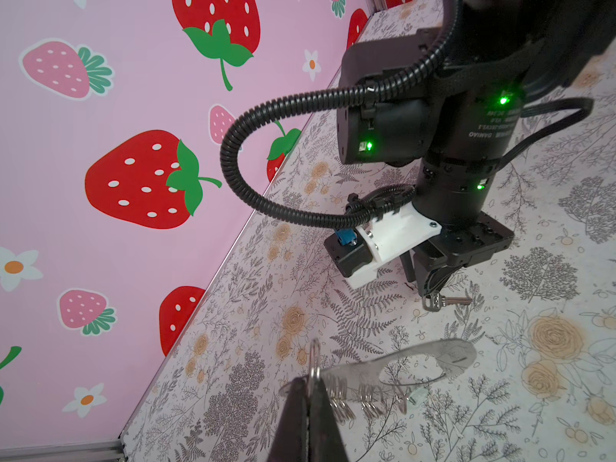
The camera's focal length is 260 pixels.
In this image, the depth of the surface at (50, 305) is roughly 16.5 in.
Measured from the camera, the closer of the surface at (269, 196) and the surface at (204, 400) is the surface at (204, 400).
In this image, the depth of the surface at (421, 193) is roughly 8.8 in.
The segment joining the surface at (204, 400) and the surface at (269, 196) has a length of 15.5 in.
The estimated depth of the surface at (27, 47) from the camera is 13.9 in.
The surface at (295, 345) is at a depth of 15.4 in.
